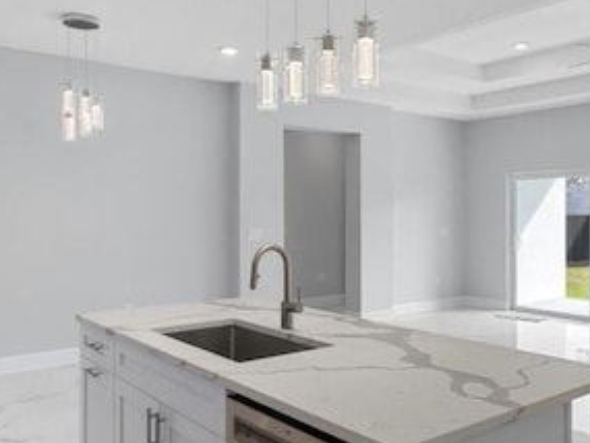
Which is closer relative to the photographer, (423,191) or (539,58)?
(539,58)

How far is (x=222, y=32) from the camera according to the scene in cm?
462

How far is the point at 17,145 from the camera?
5239mm

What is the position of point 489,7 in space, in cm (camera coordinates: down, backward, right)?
(-146, -398, 134)

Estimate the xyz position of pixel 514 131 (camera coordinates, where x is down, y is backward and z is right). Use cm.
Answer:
(-122, -785, 298)

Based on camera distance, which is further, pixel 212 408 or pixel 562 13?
pixel 562 13

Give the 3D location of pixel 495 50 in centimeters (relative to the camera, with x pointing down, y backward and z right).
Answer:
(-176, -601, 209)

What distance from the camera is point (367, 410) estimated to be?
1.43 metres

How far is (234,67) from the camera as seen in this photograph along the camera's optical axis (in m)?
5.69

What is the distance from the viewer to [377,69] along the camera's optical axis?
215cm

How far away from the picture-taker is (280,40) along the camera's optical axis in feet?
15.9

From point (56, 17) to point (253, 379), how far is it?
363cm

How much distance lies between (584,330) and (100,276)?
523 cm

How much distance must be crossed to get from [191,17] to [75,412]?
2.84 metres

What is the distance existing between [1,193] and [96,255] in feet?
3.10

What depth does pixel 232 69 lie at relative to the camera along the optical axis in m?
5.76

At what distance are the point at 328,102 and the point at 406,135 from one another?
4.70 ft

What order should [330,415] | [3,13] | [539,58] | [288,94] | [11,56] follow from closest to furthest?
1. [330,415]
2. [288,94]
3. [3,13]
4. [11,56]
5. [539,58]

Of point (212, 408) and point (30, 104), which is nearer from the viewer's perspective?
point (212, 408)

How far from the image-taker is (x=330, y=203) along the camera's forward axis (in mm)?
8756

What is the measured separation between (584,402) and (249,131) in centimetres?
400

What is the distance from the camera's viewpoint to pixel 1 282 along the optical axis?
5.16 meters

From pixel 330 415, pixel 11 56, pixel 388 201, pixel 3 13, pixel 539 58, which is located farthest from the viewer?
pixel 388 201
